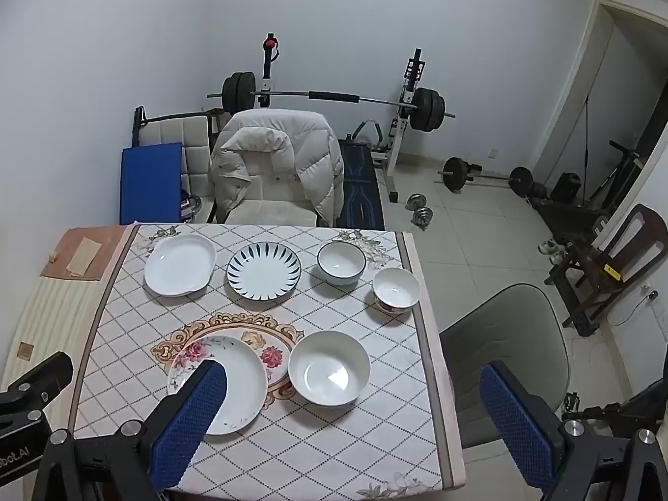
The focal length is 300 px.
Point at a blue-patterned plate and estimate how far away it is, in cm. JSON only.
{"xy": [263, 271], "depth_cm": 72.7}
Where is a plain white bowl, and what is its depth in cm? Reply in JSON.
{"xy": [328, 362], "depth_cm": 60.6}
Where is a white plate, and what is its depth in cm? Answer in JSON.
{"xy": [181, 264], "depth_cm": 70.1}
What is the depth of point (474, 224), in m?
2.201
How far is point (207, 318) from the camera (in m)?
0.622
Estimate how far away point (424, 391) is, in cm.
59.3
